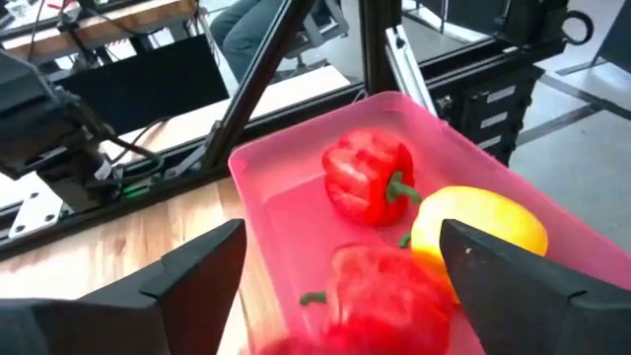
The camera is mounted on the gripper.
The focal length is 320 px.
**Question:** Do you need to move left to be aligned with the red pepper at [380, 297]?
**Answer:** no

**Question:** Is the yellow pepper at [484, 210] on the left or right of the gripper as seen in the photo?
**Answer:** right

**Question:** Say whether the arm needs to shift left or right to align with the pink tray at [297, 211].
**Answer:** left

**Question:** If the gripper moves 8 cm in the direction it points, is it still short of the pink tray at [297, 211], or not?
**Answer:** yes

